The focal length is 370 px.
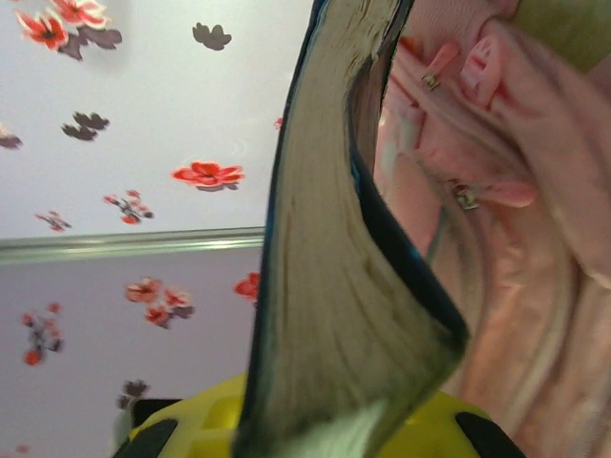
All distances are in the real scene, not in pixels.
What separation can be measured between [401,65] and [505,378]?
0.825ft

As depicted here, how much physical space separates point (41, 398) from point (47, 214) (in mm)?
322

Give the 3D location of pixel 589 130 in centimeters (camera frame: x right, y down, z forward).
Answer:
(13.0, -4.6, 17.0)

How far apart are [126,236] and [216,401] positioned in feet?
2.600

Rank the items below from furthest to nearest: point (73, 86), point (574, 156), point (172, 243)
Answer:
point (172, 243)
point (73, 86)
point (574, 156)

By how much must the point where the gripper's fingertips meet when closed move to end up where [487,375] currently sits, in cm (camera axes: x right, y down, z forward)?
(11.0, 5.5, 13.8)

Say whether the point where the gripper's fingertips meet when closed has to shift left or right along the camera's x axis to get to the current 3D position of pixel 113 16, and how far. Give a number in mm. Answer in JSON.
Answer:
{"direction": "left", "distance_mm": 208}

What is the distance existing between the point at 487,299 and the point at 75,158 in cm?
59.3

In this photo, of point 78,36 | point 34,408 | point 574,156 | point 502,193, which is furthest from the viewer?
point 34,408

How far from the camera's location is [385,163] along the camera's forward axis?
1.184 ft

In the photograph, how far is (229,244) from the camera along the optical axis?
2.716 feet

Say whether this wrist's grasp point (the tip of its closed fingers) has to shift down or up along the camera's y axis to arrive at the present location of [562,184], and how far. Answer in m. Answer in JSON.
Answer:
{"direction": "up", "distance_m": 0.058}

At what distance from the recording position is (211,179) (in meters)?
0.662

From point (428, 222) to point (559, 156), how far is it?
0.086 m

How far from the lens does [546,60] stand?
0.642 feet

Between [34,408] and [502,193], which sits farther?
[34,408]

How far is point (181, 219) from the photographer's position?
762 millimetres

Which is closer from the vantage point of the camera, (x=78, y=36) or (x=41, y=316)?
(x=78, y=36)

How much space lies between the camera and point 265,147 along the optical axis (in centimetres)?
60.7

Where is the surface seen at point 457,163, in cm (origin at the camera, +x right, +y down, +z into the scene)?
(10.0, -4.4, 24.9)

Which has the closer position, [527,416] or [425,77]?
[527,416]

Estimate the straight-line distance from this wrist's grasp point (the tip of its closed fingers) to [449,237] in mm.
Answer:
154

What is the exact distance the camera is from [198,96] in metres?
0.498

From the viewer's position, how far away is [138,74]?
0.455 m

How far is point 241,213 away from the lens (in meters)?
0.775

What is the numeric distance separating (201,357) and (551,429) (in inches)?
25.28

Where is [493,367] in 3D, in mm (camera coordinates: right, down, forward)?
(114, 85, 226)
